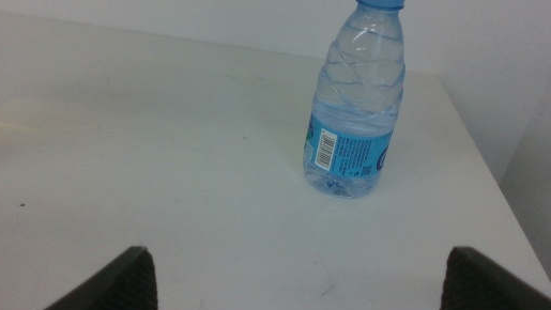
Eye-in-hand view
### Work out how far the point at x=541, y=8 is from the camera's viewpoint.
approx. 586 millimeters

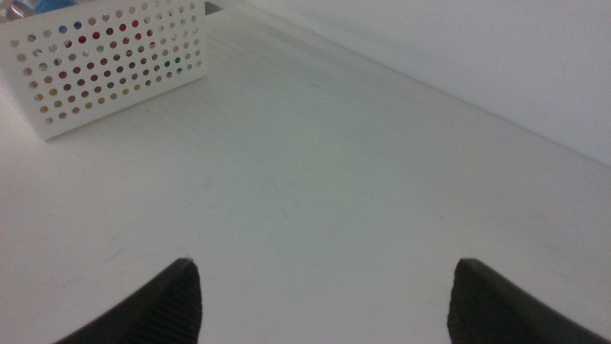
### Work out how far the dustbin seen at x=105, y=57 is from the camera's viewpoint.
approx. 523 millimeters

